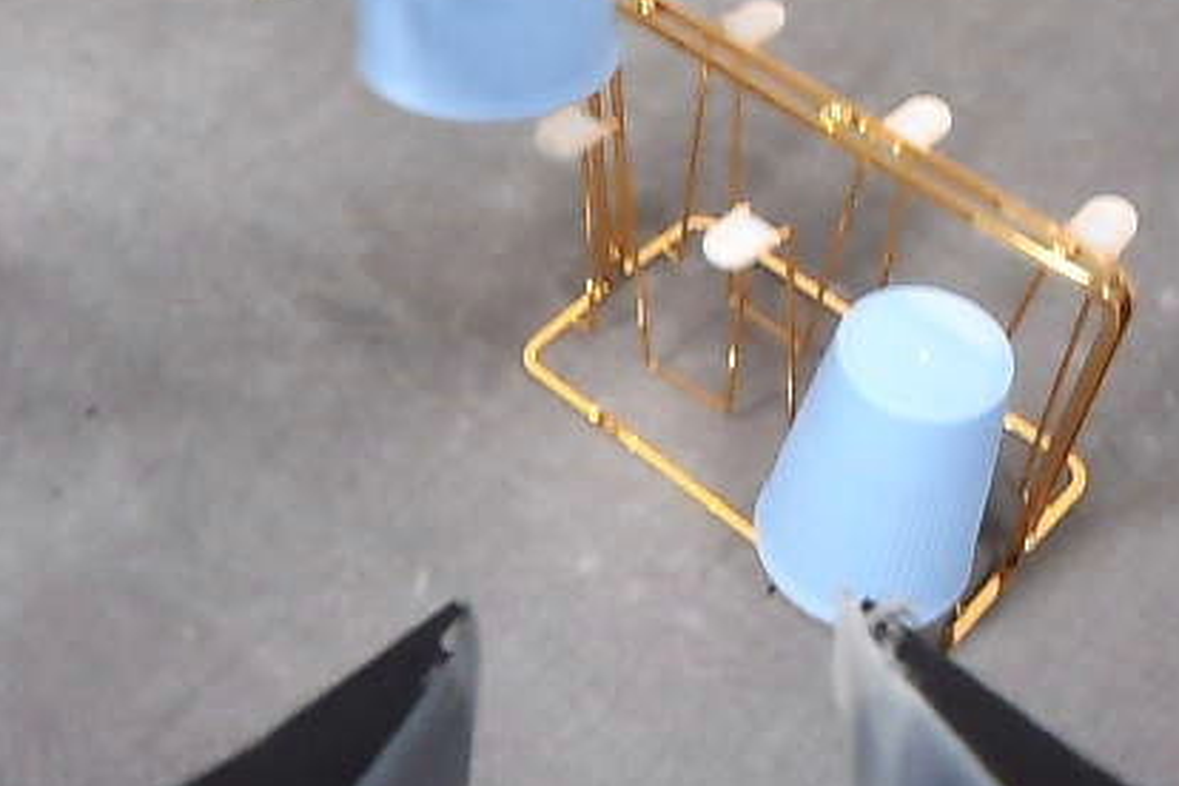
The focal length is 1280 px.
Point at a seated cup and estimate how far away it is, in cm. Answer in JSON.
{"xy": [889, 462], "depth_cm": 40.3}
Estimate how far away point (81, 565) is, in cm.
50.6
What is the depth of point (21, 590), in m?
0.498
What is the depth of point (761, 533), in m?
0.474
